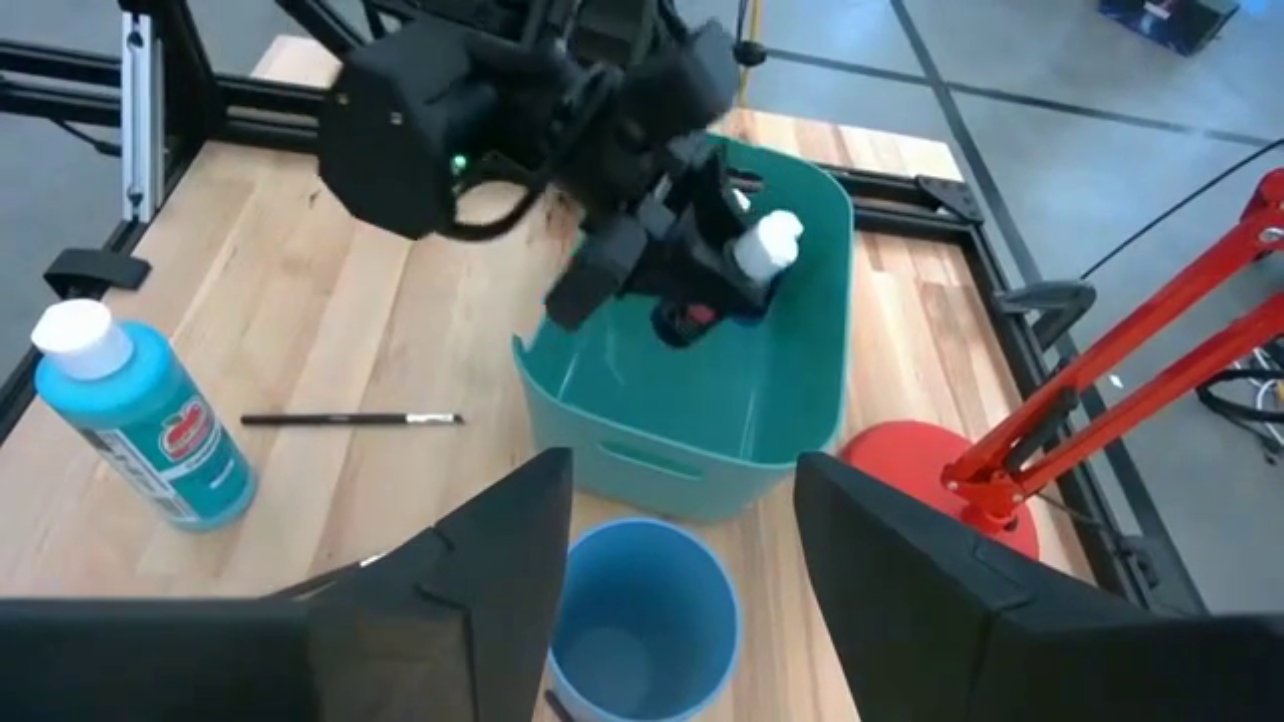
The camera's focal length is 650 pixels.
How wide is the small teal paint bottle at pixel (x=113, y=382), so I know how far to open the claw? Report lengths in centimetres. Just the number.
5.2
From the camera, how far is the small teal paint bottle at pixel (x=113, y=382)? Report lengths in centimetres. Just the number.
27.7
